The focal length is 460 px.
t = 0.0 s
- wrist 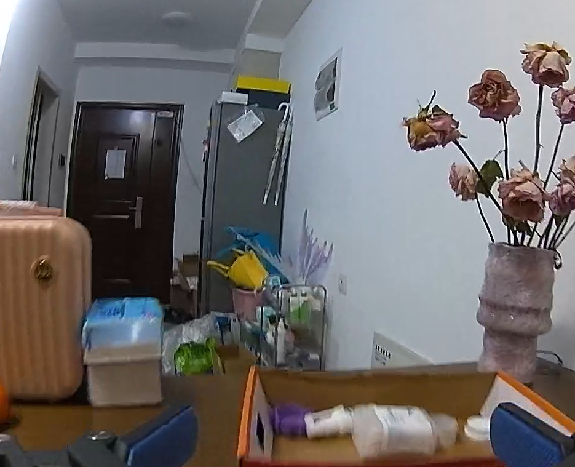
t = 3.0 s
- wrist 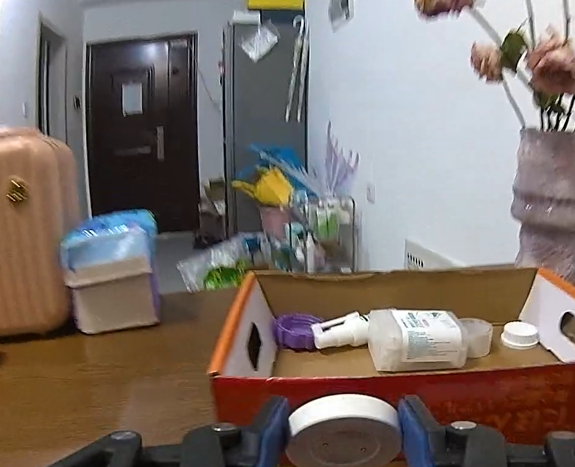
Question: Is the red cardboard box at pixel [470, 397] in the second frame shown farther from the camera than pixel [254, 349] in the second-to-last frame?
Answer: no

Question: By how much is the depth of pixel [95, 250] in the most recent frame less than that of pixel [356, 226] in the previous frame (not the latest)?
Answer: 1.50 m

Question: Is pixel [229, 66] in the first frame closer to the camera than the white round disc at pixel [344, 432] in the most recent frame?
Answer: no

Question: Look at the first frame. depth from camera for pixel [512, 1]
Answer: 1.02 m

